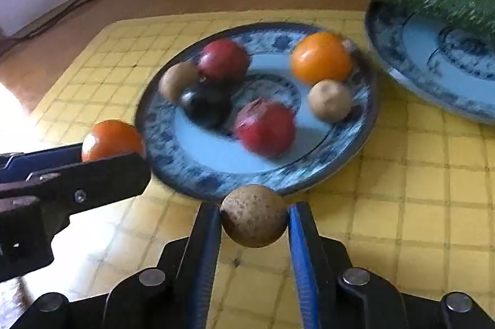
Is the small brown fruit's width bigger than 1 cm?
Yes.
